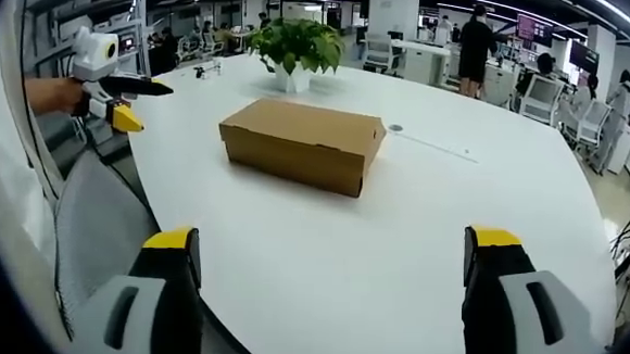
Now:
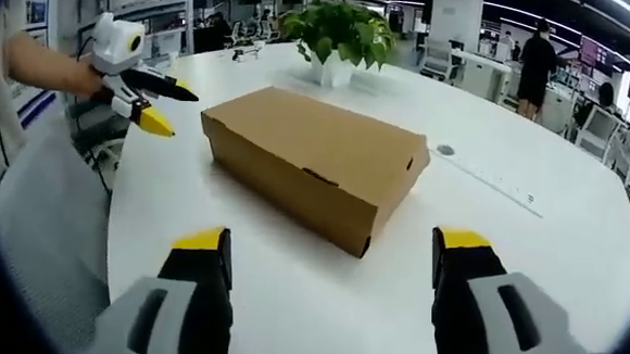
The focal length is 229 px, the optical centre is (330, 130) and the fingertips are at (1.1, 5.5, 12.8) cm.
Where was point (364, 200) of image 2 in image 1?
[356, 154]
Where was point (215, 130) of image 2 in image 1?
[233, 135]
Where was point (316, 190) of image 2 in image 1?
[321, 158]
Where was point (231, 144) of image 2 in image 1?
[249, 142]
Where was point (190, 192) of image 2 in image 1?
[221, 183]
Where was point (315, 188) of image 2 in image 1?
[320, 156]
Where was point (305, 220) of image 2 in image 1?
[313, 182]
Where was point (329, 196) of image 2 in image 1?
[332, 158]
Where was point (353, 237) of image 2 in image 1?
[350, 181]
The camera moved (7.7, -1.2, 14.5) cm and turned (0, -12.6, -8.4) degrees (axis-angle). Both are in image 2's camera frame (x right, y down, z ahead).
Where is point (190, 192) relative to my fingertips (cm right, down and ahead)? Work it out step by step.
Match in image 1: (221, 183)
Lens distortion: too large to triangulate
Depth ≈ 28.2 cm
Right of the camera ≈ -20.6 cm
Down from the camera ≈ 9.1 cm
Offset = (right, down, depth) - fingertips = (-20.6, 9.1, 28.2) - (1.1, 5.5, 12.8) = (-21.7, 3.6, 15.4) cm
If I closed now, would that point be between the fingertips? no
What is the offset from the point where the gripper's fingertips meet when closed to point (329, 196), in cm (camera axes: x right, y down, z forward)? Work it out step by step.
Match in image 1: (332, 158)
Lens distortion: small
Corrected for the turn = (332, 158) rotated by (0, 12.6, 8.4) degrees = (379, 162)
Shift in x = 379 - 329 = 50 px
Pixels from centre = 379 - 330 = 49 px
Depth = (focal length · move right - pixels from centre · move ahead) / shift = (229 · 7.7 - 49 · 14.5) / 50 = (1763.3 - 710.5) / 50 = 1052.8 / 50 = 21.1 cm
Right of the camera = (x - centre x) · depth / focal length = (329 - 330) · 21.1 / 229 = -0.1 cm
Down from the camera = (y - centre y) · depth / focal length = (196 - 130) · 21.1 / 229 = 6.1 cm
Offset = (right, down, depth) - fingertips = (-0.1, 6.1, 21.1) - (1.1, 5.5, 12.8) = (-1.2, 0.6, 8.3) cm
If I closed now, would that point be between the fingertips? no
